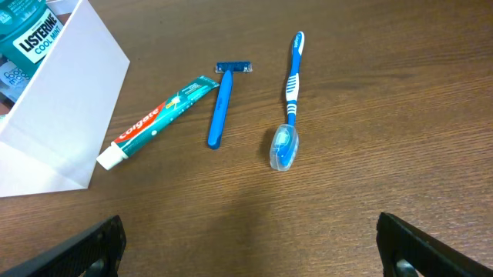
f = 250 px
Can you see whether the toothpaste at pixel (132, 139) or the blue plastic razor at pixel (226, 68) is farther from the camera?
The blue plastic razor, by depth.

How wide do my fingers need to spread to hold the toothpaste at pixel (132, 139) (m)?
Maybe 0.022 m.

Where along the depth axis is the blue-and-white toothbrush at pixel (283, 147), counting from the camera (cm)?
Estimated at 20.7 cm.

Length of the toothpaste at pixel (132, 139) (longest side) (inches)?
5.6 in or so.

